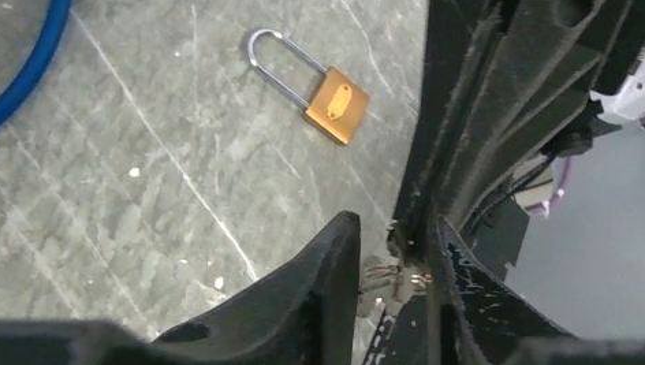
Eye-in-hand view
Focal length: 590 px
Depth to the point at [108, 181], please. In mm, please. 415
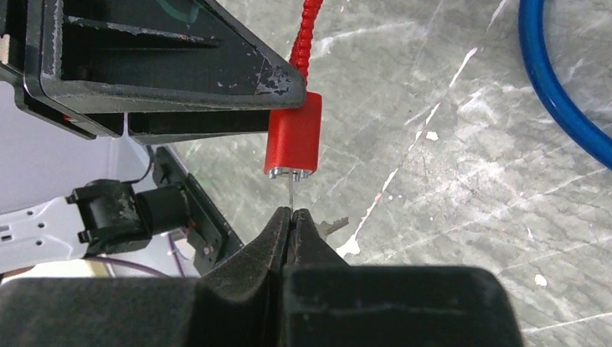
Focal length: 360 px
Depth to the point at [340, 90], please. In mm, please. 305
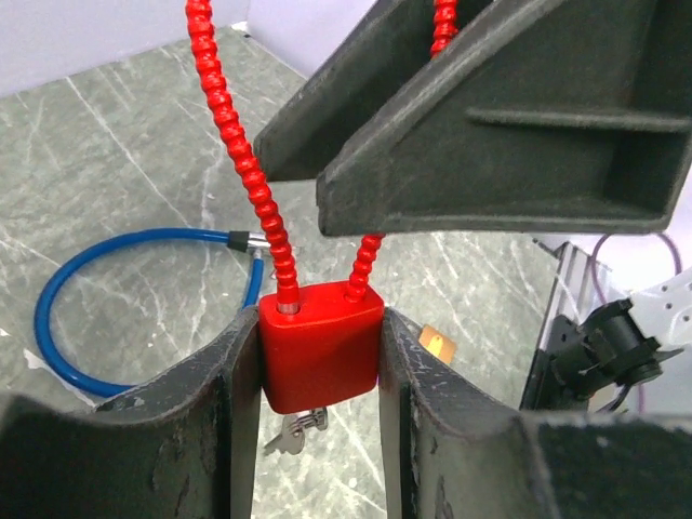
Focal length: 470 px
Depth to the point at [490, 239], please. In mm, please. 736
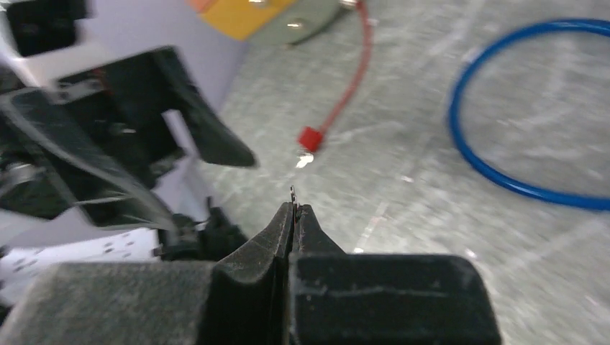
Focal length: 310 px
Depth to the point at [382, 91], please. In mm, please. 448
